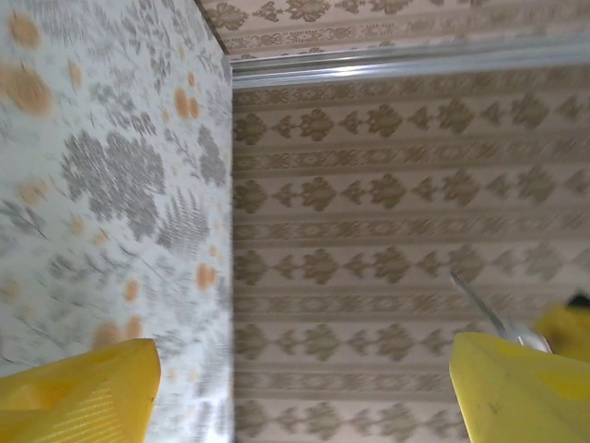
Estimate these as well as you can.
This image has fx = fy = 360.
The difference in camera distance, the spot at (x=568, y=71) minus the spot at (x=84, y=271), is 39.2 cm.
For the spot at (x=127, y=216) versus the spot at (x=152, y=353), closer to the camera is the spot at (x=152, y=353).
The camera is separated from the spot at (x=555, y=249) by 64.2 cm.
